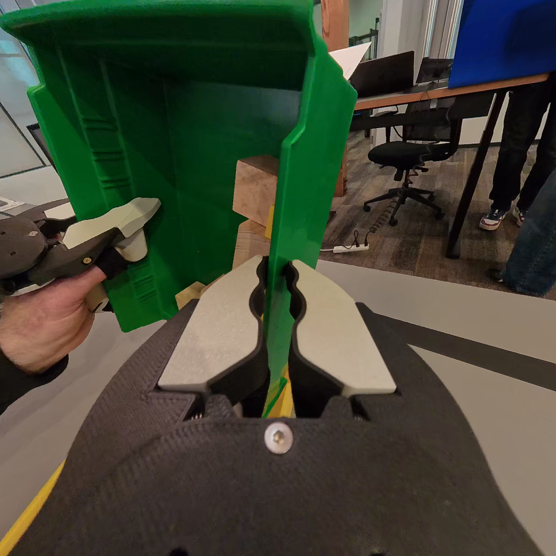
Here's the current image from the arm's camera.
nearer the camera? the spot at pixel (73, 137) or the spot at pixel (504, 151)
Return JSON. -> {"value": "spot at pixel (73, 137)"}
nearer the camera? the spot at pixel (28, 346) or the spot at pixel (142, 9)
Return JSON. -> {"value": "spot at pixel (142, 9)"}
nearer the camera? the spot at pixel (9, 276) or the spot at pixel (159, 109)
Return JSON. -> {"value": "spot at pixel (9, 276)"}
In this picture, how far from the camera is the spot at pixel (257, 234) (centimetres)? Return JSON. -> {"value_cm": 17.0}
